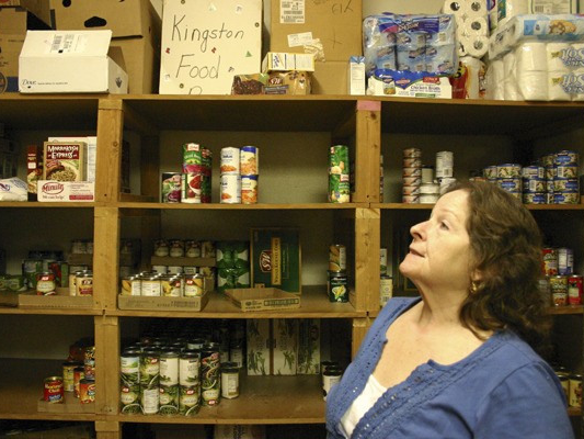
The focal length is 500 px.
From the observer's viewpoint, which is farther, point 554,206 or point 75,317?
point 75,317

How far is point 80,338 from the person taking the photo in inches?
103

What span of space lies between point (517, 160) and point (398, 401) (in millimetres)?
1886

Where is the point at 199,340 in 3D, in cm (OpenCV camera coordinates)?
(-41, 54, 222)

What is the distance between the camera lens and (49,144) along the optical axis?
2.08m

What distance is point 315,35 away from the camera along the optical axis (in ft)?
7.48

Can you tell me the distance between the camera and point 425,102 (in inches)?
80.9

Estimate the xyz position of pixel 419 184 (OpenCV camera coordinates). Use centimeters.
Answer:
(55, -15, 218)

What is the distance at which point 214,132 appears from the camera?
2.67 m

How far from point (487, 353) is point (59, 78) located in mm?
1832

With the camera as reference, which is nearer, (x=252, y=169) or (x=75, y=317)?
(x=252, y=169)

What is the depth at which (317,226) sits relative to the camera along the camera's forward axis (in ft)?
8.80

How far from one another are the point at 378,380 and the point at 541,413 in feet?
1.37

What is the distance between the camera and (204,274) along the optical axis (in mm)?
2377

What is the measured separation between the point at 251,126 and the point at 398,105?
30.9 inches

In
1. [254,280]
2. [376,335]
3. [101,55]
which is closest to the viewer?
[376,335]

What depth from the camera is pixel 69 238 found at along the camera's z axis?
2.68 m

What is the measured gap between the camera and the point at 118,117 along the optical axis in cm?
204

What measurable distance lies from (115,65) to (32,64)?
0.32 meters

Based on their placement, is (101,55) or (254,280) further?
(254,280)

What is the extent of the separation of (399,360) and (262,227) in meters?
1.26

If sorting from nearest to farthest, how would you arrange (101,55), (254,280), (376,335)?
1. (376,335)
2. (101,55)
3. (254,280)

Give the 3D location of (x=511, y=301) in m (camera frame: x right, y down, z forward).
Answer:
(0.53, 0.20, 1.22)
